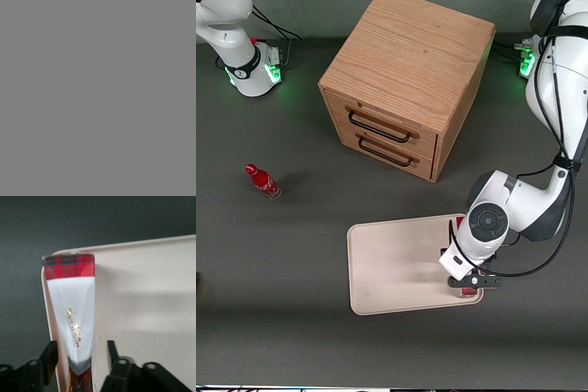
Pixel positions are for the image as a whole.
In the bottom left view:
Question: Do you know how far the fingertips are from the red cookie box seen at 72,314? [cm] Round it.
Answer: 5 cm

